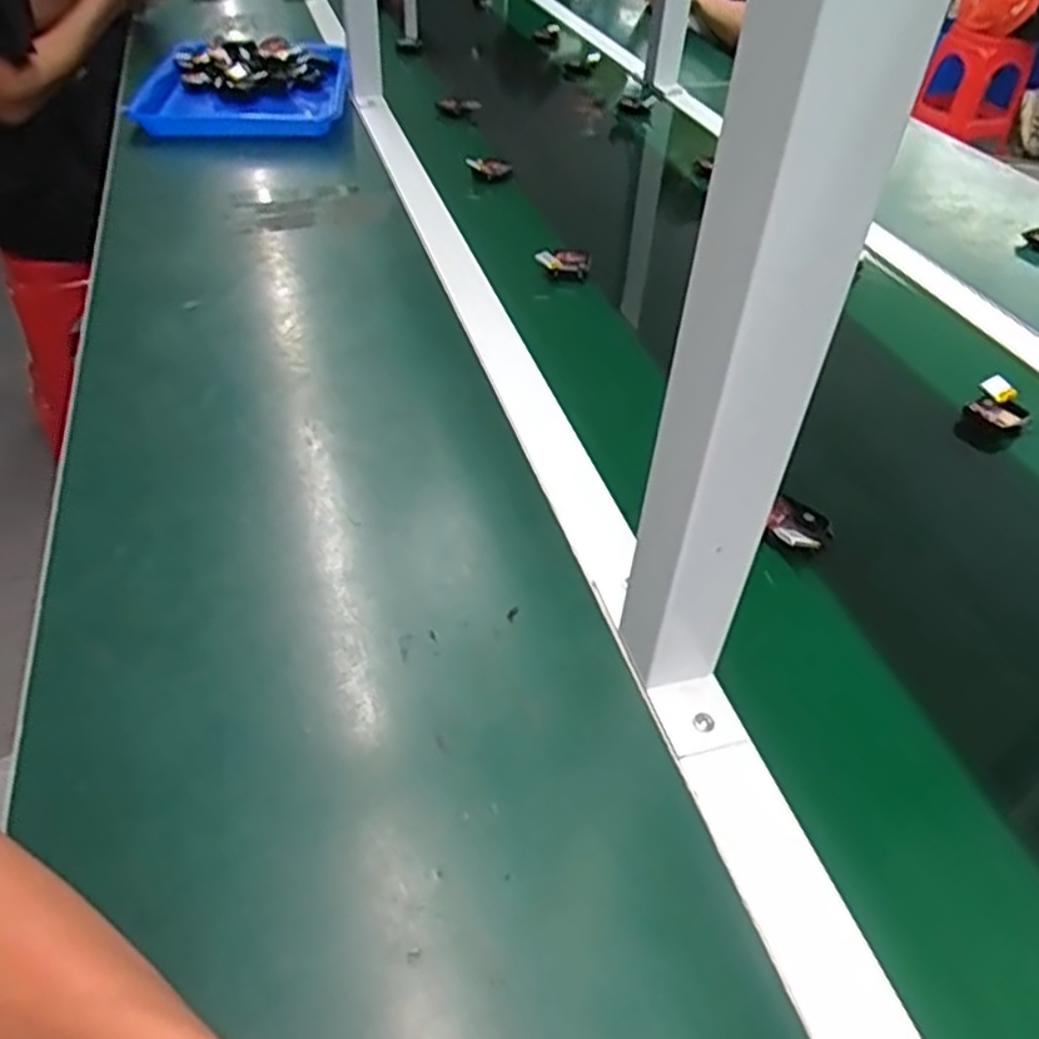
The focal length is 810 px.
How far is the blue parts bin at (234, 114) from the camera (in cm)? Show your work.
Opposite edges: (132, 96), (347, 95)
Physical size ≈ 27.9 cm
Size in pixels = √((347 - 132)² + (96 - 95)²) = 215 px
Distance from the camera = focal length · physical size / size in pixels = 810 · 27.9 / 215 = 105.1 cm
